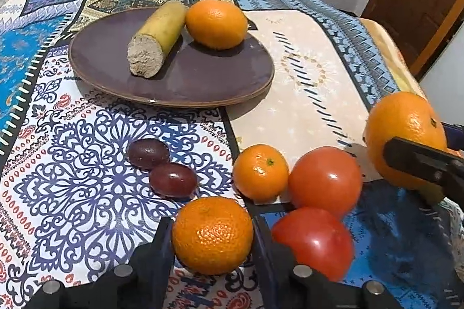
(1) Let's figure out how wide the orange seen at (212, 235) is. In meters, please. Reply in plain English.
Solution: In reality, the orange seen at (212, 235) is 0.035m wide.
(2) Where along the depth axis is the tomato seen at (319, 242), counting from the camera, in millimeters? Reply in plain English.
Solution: From the lens, the tomato seen at (319, 242) is about 101mm away.
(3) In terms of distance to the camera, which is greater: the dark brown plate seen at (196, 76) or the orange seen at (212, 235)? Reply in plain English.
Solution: Given the dark brown plate seen at (196, 76) and the orange seen at (212, 235), the farther one from the lens is the dark brown plate.
